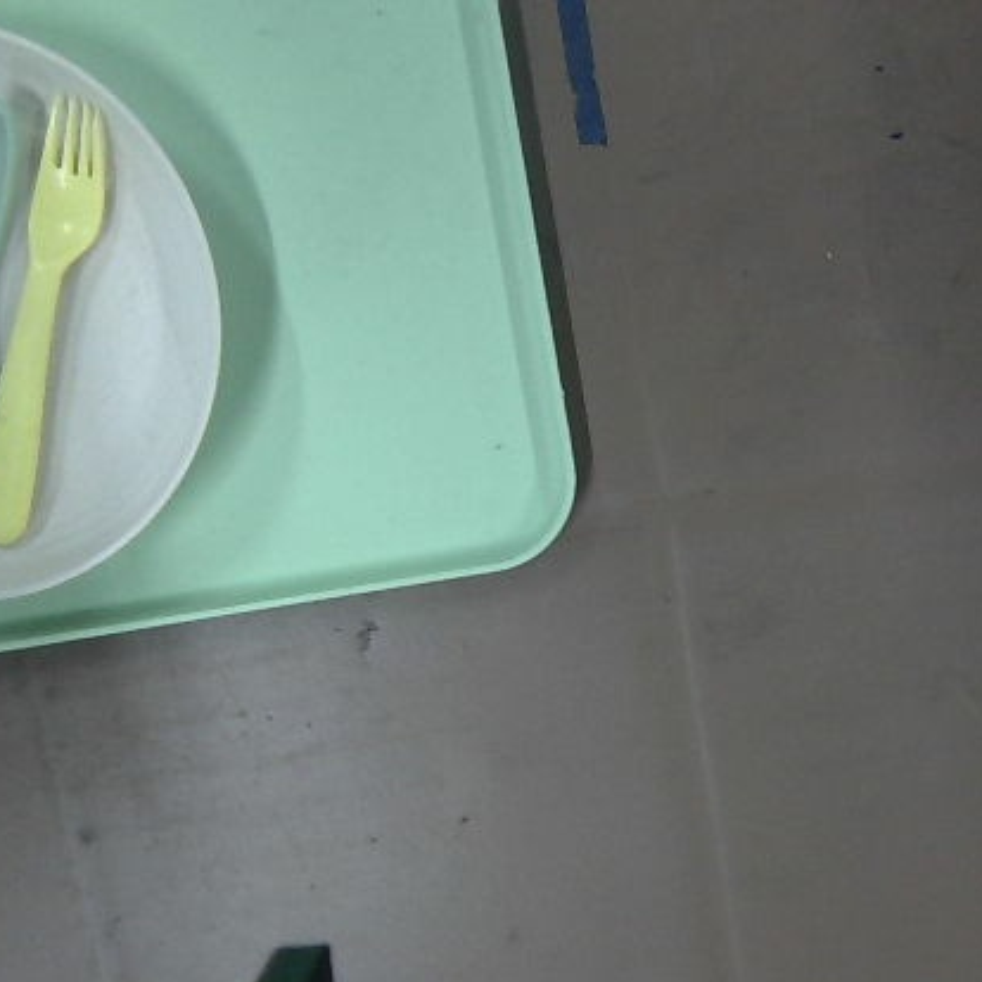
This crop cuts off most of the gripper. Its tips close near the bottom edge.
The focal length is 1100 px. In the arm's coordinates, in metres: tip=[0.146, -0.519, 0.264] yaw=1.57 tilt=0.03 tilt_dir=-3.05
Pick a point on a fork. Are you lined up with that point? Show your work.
Fork: at (67, 207)
Spot straight below the gripper: (616, 664)
Offset right in the image ≈ -0.194 m
Offset up in the image ≈ 0.174 m
Image right, in the arm's axes = (cos(yaw), sin(yaw)) = (cos(1.57), sin(1.57)) = (0.001, 1.000)
Image up, in the arm's axes = (-sin(yaw), cos(yaw)) = (-1.000, 0.001)
Move = offset right × image right + offset up × image up = -0.194 × (0.001, 1.000) + 0.174 × (-1.000, 0.001) = (-0.174, -0.194) m
Target = tip + move = (0.146, -0.519) + (-0.174, -0.194) = (-0.028, -0.713) m
Distance to move = √((-0.174)² + (-0.194)²) = 0.261 m
Lined up (within 0.02 m)? 0.261 ≥ 0.02, so no
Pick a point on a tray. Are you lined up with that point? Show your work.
Tray: at (390, 440)
Spot straight below the gripper: (616, 664)
Offset right in the image ≈ -0.084 m
Offset up in the image ≈ 0.089 m
Image right, in the arm's axes = (cos(yaw), sin(yaw)) = (cos(1.57), sin(1.57)) = (0.001, 1.000)
Image up, in the arm's axes = (-sin(yaw), cos(yaw)) = (-1.000, 0.001)
Move = offset right × image right + offset up × image up = -0.084 × (0.001, 1.000) + 0.089 × (-1.000, 0.001) = (-0.089, -0.084) m
Target = tip + move = (0.146, -0.519) + (-0.089, -0.084) = (0.057, -0.603) m
Distance to move = √((-0.089)² + (-0.084)²) = 0.122 m
Lined up (within 0.02 m)? 0.122 ≥ 0.02, so no
